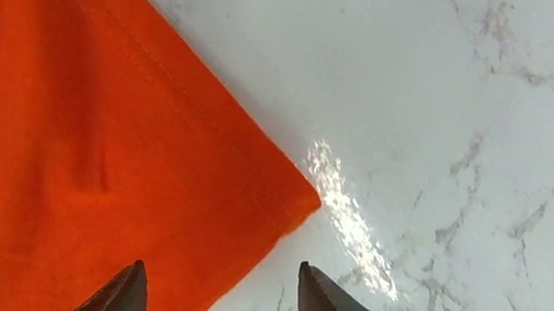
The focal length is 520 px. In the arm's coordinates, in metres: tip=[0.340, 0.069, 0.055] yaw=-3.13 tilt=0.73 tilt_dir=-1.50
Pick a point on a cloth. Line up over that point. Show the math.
Cloth: at (19, 136)
Where the gripper would land: (227, 250)
Gap right in the image ≈ -0.072 m
Gap up in the image ≈ 0.040 m
Image right, in the arm's axes = (cos(yaw), sin(yaw)) = (cos(-3.13), sin(-3.13)) = (-1.000, -0.012)
Image up, in the arm's axes = (-sin(yaw), cos(yaw)) = (0.012, -1.000)
Move = gap right * image right + gap up * image up = -0.072 * (-1.000, -0.012) + 0.040 * (0.012, -1.000) = (0.072, -0.039) m
Target = tip + move = (0.340, 0.069) + (0.072, -0.039) = (0.412, 0.030) m
Distance to move = sqrt(0.072^2 + (-0.039)^2) = 0.082 m
Lined up before the move (within 0.02 m)? 0.082 >= 0.02, so no
